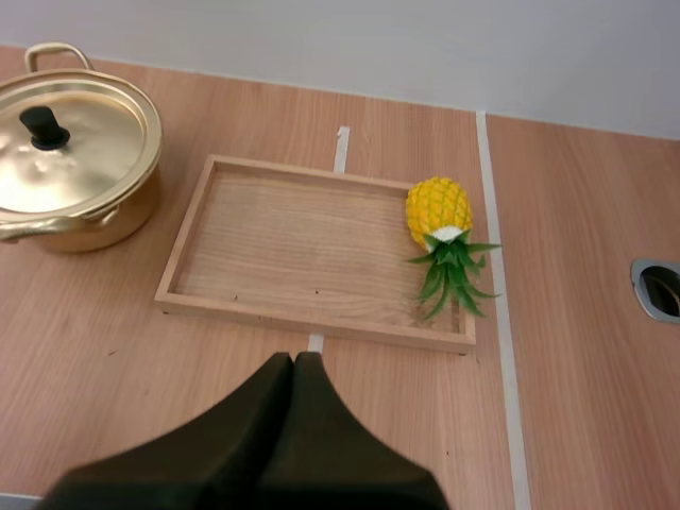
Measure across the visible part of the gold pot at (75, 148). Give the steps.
Real size ≈ 18.6 cm
Edges: (81, 52), (81, 252)
Apparent size = 252 - 52 = 200 px
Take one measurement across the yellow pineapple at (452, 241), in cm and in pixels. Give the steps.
Real size ≈ 10.8 cm
Edges: (448, 177), (457, 298)
Apparent size = √((457 - 448)² + (298 - 177)²) = 121 px
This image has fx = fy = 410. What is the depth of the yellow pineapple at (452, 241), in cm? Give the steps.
Depth = focal length · real size / apparent size = 410 · 10.8 / 121 = 36.6 cm
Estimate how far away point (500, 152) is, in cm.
47.7
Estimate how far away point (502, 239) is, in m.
0.416
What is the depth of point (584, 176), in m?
0.470
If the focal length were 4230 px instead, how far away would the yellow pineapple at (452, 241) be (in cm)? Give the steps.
Depth = focal length · real size / apparent size = 4230 · 10.8 / 121 = 377.6 cm
